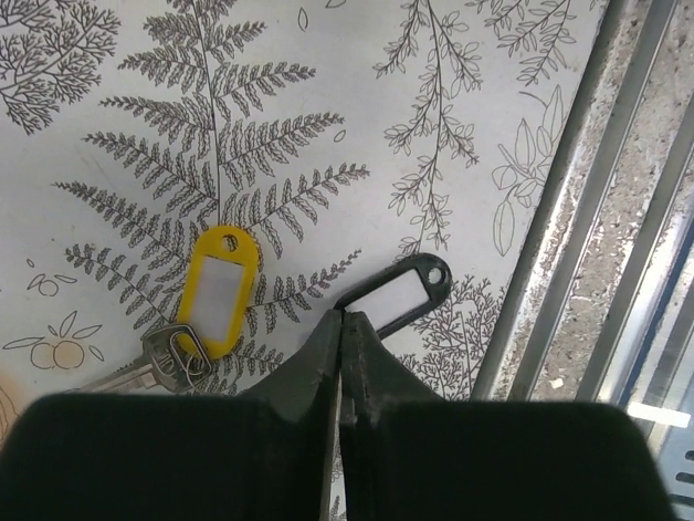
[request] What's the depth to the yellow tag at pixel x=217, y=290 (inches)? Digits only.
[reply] 5.9
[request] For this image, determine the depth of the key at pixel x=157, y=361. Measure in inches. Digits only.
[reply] 5.9
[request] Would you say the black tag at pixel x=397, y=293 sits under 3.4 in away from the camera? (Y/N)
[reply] N
